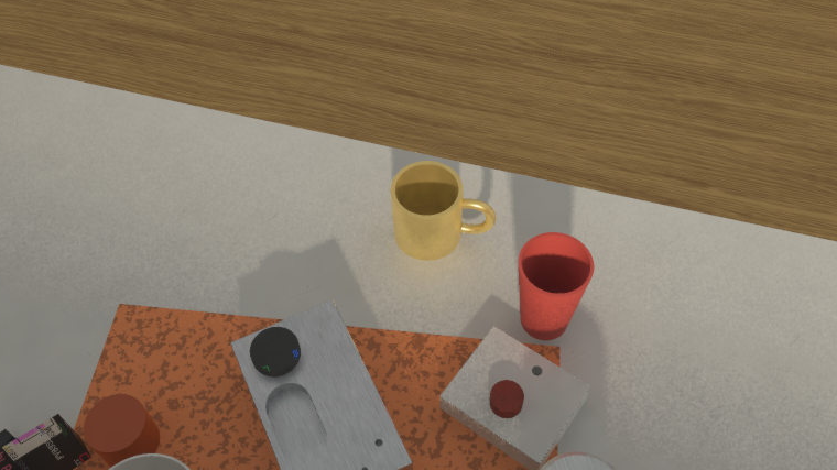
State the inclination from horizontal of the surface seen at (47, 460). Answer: 69 deg.
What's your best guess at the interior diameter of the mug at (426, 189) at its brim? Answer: 0.062 m.
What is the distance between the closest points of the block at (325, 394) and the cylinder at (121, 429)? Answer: 0.087 m.
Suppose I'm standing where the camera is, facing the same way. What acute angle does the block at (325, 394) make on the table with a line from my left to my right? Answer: 64 deg.
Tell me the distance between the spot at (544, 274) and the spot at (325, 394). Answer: 0.235 m.
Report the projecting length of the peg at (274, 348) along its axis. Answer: 0.011 m.
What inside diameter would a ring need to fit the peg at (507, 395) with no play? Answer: 0.029 m.
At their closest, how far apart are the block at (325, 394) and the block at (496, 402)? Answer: 0.051 m.
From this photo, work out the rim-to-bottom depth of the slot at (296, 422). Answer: 0.014 m.
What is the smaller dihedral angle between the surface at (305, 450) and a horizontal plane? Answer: 0 deg.
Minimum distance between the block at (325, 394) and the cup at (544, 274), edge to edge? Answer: 0.154 m.
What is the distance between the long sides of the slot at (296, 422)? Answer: 0.039 m.
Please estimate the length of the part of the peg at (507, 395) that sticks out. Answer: 0.015 m.
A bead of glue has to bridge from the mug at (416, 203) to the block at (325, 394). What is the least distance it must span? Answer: 0.105 m.
